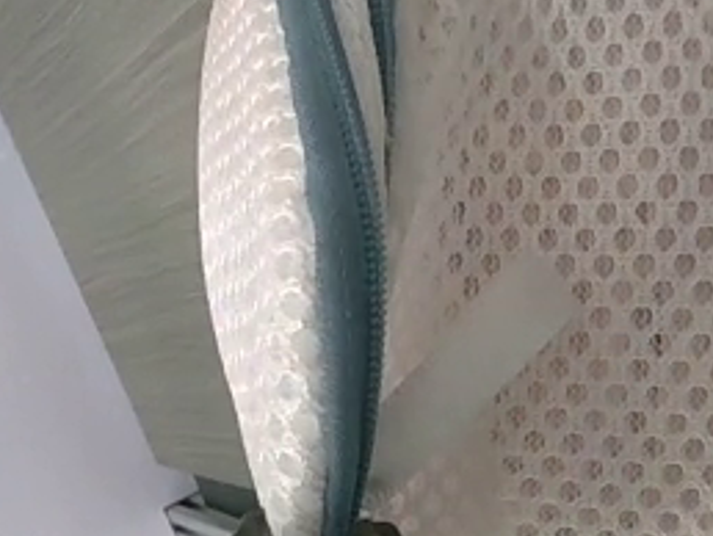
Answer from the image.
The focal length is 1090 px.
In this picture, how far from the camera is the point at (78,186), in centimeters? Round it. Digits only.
66
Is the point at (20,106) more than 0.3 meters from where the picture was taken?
yes
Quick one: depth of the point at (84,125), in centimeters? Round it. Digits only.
60
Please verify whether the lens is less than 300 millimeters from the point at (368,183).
yes
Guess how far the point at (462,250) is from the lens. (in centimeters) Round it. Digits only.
15
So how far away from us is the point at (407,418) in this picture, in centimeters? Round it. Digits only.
15
